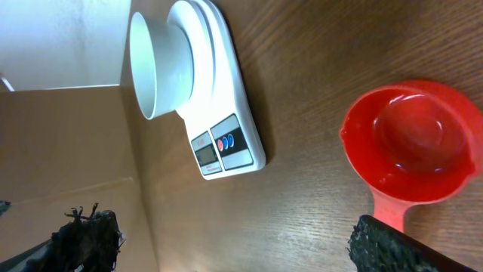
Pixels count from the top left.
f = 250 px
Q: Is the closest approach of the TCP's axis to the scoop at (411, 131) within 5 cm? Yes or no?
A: no
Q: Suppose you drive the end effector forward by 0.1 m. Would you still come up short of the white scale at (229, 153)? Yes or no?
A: yes
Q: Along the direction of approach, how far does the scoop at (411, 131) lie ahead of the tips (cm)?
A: 4.9 cm
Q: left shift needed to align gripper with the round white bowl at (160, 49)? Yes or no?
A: yes
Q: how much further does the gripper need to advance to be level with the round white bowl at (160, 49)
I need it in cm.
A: 18.5 cm
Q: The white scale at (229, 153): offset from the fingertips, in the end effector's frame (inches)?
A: left by 0.5 in, then down by 2.6 in, then forward by 7.0 in
